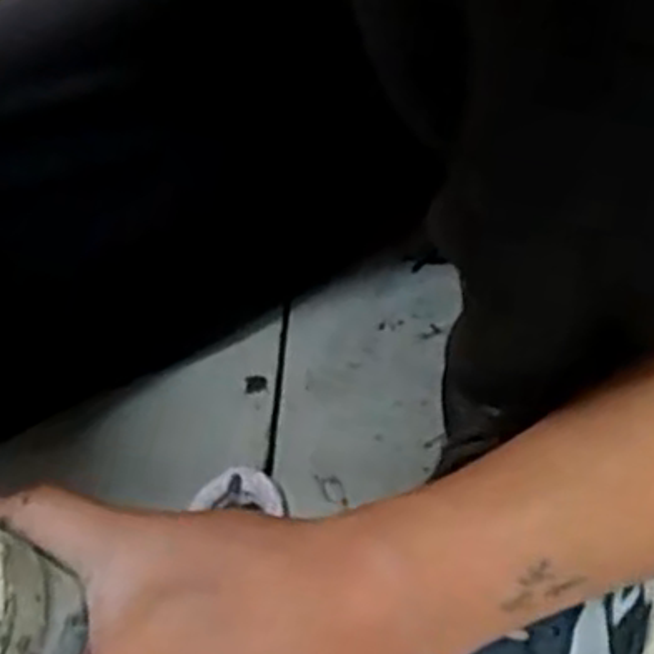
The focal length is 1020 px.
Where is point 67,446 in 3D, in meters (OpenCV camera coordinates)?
(-0.128, 0.057, 0.525)

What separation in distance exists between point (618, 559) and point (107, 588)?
147 millimetres

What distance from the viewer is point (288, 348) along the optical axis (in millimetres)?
572

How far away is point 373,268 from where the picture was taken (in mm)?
597

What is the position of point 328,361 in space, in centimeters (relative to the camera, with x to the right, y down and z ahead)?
(0.2, 1.7, 56.5)

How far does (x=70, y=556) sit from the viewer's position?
304 mm

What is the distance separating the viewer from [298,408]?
55.1 cm

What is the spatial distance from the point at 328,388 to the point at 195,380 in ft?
0.237

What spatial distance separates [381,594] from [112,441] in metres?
0.267

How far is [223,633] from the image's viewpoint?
0.283 metres

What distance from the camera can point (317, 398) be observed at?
0.553m

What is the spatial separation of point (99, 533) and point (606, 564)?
0.485 feet

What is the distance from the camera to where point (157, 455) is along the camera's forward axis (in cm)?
53.5

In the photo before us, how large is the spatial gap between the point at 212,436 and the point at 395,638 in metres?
0.258

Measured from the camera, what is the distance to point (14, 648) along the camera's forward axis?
10.76 inches

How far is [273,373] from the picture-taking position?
568 millimetres

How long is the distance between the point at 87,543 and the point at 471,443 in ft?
0.539

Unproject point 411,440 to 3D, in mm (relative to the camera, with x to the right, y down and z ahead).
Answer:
(44, 56, 534)
